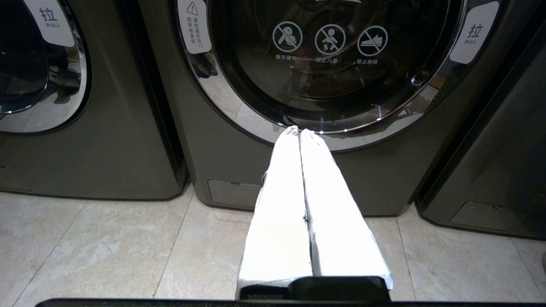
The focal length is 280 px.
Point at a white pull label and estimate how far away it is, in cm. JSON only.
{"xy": [198, 37], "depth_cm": 48.5}
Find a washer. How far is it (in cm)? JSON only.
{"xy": [368, 71], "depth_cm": 52.5}
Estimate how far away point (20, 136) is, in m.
0.699
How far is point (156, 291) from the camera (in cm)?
71.5
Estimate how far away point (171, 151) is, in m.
0.800
